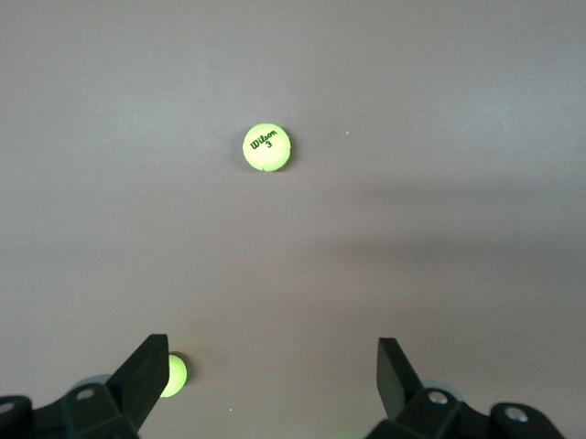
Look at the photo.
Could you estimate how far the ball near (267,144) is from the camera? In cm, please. 49.1 cm
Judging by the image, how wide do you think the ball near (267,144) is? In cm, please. 6.7 cm
